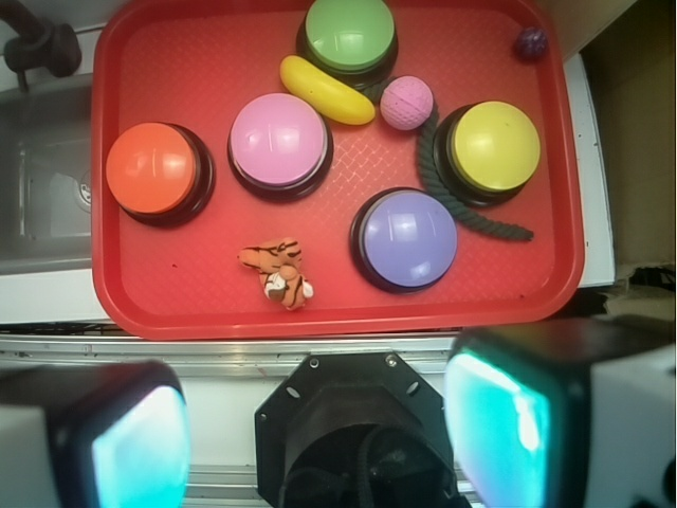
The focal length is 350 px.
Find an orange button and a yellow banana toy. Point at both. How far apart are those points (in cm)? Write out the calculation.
Orange button: at (156, 169), depth: about 26.0 cm
Yellow banana toy: at (326, 91), depth: about 27.3 cm
Offset across the image: about 14.5 cm
Depth offset = 27.3 - 26.0 = 1.3 cm
Distance = sqrt(offset across the image^2 + depth offset^2) = sqrt(14.5^2 + 1.3^2) = 14.6 cm
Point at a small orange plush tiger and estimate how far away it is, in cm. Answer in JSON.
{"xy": [278, 273], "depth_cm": 26.5}
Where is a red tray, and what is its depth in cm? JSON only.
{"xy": [159, 64], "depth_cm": 30.1}
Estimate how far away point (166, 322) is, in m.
0.284
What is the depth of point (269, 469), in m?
0.265
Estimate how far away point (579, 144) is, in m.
0.316
